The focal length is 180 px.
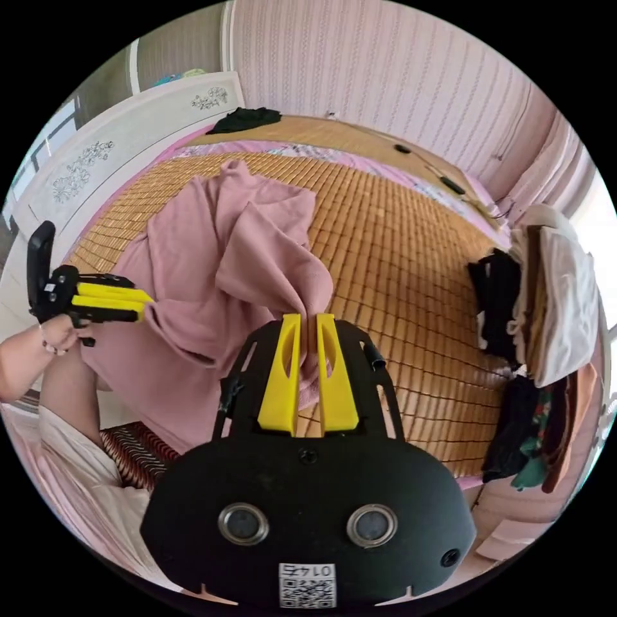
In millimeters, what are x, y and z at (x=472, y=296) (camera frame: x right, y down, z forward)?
(433, -48, 368)

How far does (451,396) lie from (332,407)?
359mm

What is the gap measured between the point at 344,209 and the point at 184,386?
515 millimetres

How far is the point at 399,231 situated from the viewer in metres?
0.413

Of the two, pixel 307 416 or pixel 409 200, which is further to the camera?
pixel 409 200

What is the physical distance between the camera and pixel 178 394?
0.223 meters

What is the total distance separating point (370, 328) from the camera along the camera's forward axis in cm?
30.2

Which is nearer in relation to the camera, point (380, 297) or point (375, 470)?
point (375, 470)

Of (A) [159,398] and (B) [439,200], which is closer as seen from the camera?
(A) [159,398]

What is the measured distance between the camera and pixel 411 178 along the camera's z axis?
1.901 feet

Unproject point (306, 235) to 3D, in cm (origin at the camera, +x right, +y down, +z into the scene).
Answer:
(-1.0, -16.6, 36.0)

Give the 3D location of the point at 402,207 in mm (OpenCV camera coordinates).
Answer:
(286, -334, 464)

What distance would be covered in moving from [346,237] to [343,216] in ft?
0.244

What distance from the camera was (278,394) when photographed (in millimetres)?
68

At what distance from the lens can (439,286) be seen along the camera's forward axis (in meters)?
0.364

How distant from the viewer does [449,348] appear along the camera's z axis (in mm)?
307

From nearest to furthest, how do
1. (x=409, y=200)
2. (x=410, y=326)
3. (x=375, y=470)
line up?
(x=375, y=470)
(x=410, y=326)
(x=409, y=200)

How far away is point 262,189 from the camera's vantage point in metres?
0.407

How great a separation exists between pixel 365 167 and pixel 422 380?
0.750m

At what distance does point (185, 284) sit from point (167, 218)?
0.234 meters

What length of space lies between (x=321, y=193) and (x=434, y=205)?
0.441 meters

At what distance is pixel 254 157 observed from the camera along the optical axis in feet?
1.726

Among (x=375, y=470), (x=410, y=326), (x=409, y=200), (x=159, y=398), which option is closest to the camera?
(x=375, y=470)
